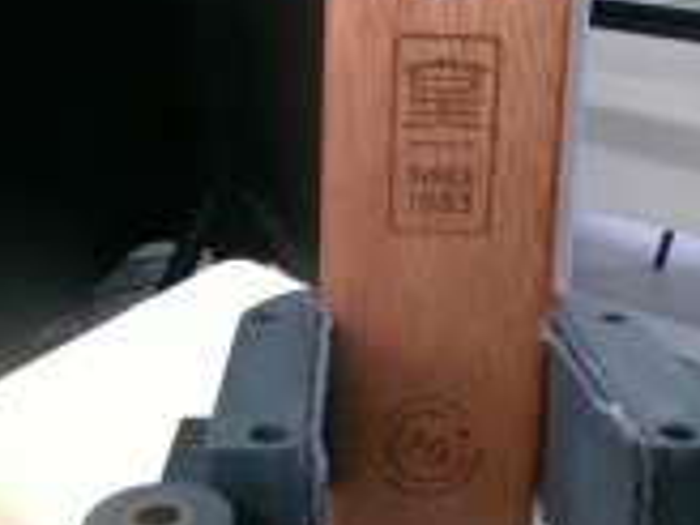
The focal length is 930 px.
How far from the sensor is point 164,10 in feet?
5.689

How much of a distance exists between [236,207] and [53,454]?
1.287 m

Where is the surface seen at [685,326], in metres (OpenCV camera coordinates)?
(0.693, 0.134, 1.914)

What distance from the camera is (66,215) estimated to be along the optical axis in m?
1.707

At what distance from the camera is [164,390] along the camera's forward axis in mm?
689

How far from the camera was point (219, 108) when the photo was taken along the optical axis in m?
1.786

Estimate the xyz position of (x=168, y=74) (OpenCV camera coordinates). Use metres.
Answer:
(-0.347, -0.357, 1.792)

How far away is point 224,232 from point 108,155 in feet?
0.977

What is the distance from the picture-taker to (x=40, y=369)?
2.403 feet

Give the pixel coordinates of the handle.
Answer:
(450, 202)

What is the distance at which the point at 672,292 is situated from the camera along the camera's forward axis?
2026 mm

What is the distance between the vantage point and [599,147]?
181.1cm

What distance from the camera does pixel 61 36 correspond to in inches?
62.42

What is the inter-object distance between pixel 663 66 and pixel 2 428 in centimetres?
135.4

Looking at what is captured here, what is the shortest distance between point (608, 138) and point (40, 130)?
1.044 meters
